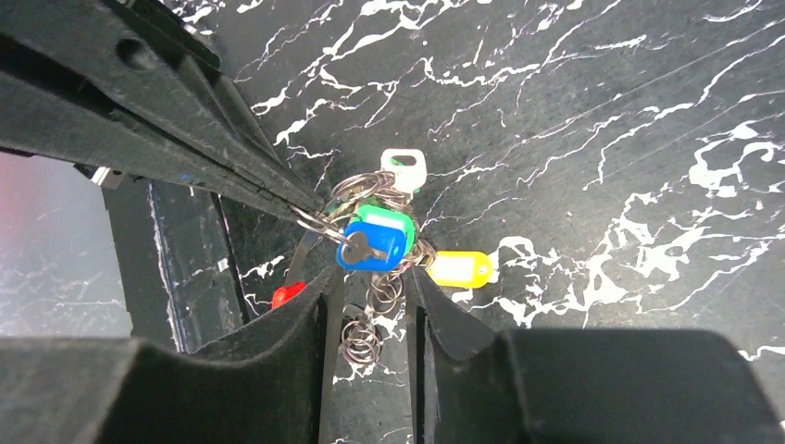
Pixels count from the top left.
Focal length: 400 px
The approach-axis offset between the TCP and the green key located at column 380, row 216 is 4 cm.
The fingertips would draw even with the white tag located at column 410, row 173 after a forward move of 7 cm.
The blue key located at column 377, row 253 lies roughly 3 cm from the fingertips.
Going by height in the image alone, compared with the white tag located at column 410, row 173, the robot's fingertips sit lower.
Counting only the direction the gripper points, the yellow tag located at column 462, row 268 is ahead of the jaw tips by 5 cm.
